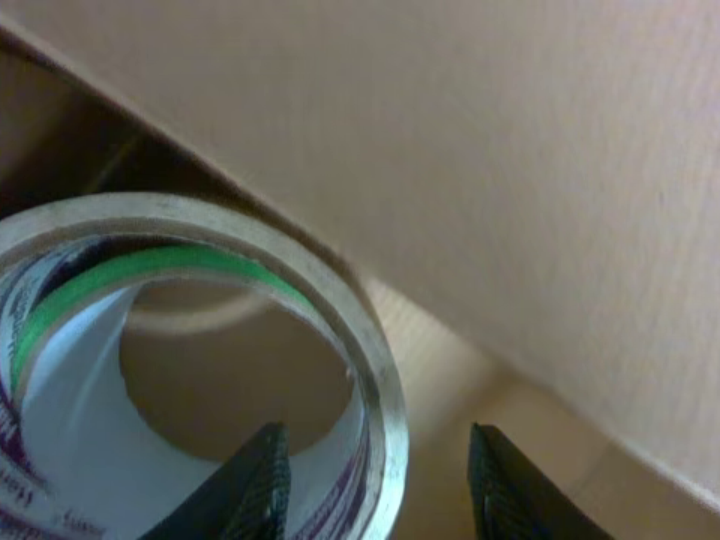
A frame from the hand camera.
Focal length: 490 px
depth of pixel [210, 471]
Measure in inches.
6.5 inches
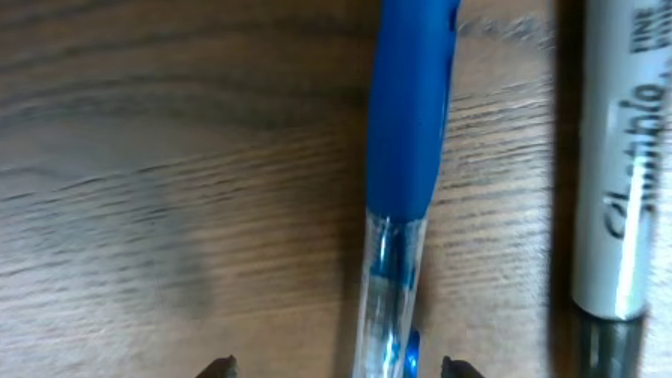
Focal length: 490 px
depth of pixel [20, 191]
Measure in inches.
3.8 inches
